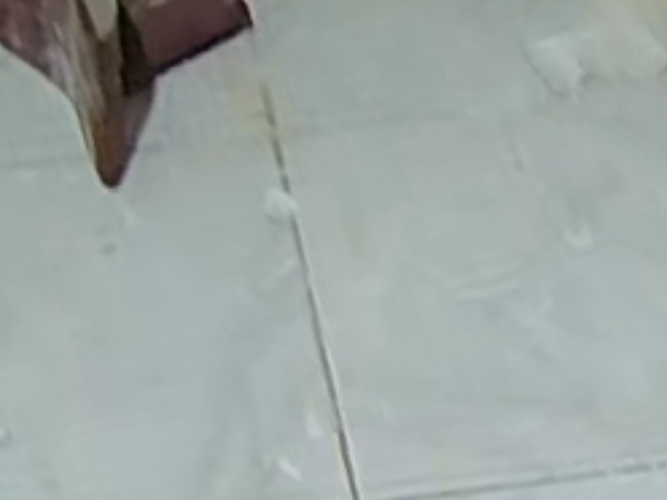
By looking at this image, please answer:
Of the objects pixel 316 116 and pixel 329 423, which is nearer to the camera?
pixel 329 423

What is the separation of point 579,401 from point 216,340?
203 mm

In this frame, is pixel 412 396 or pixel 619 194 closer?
pixel 412 396

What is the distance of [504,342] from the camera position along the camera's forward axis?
2.841 ft

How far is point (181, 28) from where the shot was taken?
106.7 cm

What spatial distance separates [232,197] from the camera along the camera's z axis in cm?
96.0

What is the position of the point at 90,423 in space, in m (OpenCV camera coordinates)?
(-0.130, 0.092, 0.825)

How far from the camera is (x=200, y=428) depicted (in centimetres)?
82.6

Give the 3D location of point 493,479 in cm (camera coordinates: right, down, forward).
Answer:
(8.2, 11.7, 79.4)

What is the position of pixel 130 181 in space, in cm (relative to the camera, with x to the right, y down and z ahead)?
(-12.5, -4.2, 96.7)

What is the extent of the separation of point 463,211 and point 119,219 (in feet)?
0.686

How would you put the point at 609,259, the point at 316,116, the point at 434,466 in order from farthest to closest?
1. the point at 316,116
2. the point at 609,259
3. the point at 434,466

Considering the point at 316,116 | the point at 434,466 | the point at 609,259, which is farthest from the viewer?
the point at 316,116

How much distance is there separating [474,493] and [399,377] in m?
0.091

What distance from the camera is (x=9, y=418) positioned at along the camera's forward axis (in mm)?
828

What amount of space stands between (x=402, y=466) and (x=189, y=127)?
31.4cm

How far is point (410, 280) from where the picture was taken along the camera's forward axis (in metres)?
0.909

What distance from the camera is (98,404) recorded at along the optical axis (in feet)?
2.744

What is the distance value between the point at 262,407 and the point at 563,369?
16.4 cm

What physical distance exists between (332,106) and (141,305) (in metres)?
0.209

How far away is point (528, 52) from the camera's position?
1.064m

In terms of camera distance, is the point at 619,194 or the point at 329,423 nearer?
the point at 329,423

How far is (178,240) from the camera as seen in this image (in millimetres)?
935
